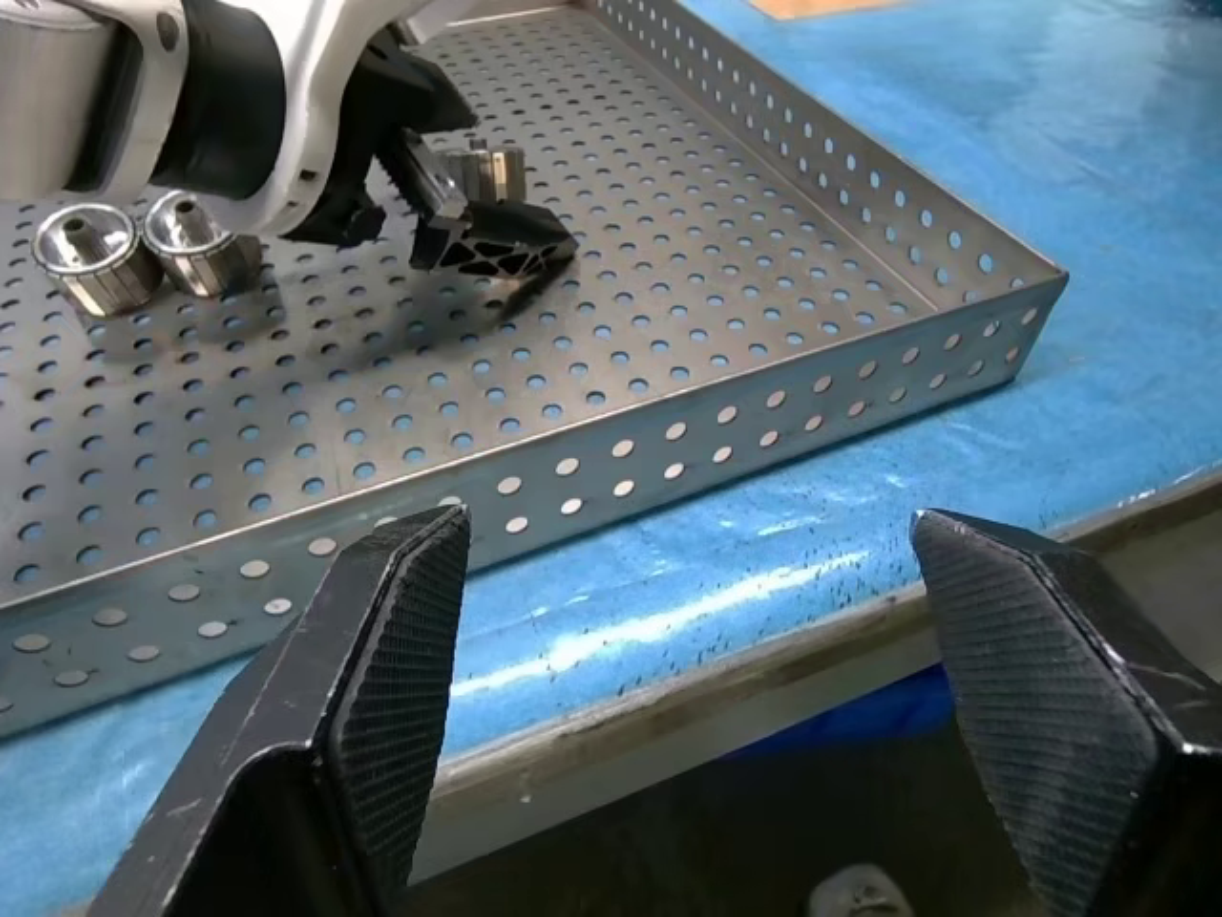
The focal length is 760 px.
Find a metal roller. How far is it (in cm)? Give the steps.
Location: (90, 253)
Endpoints: (65, 209), (127, 310)
Size in the image = sqrt((127 - 65)**2 + (310 - 209)**2) = 119 px
Real size ~ 4.1 cm
Depth = focal length * real size / size in the image = 760 * 4.1 / 119 = 26.2 cm
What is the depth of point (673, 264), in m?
0.276
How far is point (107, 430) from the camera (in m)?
0.225
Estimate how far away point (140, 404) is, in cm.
23.4
